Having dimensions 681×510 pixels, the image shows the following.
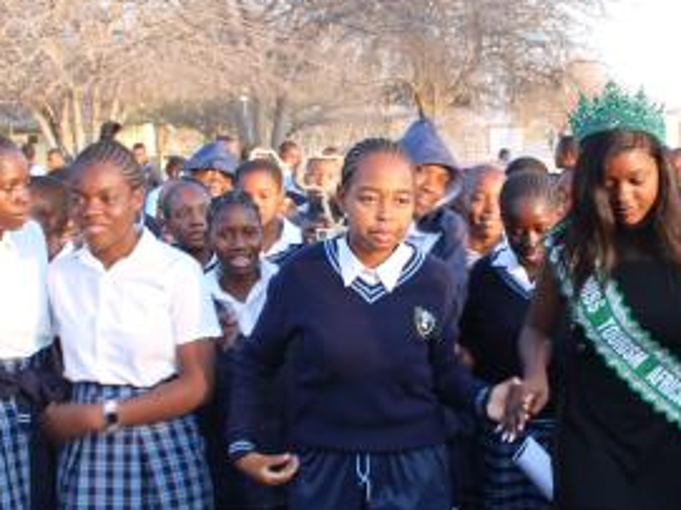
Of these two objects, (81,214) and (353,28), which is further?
(353,28)

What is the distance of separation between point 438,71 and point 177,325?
1714 cm

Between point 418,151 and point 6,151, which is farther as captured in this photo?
point 418,151

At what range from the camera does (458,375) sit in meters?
3.15

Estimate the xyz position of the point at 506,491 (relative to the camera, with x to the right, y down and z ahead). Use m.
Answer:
(0.58, 0.83, 3.93)

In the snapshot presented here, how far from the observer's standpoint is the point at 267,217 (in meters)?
4.89

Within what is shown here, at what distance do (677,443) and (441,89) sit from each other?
59.0 feet

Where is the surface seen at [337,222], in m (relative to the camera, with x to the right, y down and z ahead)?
(-0.01, -0.28, 9.89)

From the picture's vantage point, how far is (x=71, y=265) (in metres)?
3.37

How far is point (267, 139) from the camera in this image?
65.7ft

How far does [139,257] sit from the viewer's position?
10.9ft

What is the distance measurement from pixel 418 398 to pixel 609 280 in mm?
618

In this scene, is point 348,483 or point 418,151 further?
point 418,151

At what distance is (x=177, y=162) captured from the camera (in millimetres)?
12427

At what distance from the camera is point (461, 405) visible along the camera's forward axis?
3.15 m

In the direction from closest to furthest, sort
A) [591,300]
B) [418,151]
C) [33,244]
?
[591,300] → [33,244] → [418,151]

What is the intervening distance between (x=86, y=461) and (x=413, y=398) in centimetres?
95

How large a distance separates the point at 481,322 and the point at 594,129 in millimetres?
991

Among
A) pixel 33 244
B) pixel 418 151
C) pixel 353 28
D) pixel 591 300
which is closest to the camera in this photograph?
pixel 591 300

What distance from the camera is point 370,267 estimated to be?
314 cm

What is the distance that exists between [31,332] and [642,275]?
1779mm

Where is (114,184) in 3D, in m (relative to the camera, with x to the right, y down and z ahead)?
(-0.63, -0.20, 3.31)

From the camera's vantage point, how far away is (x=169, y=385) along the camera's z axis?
10.7ft
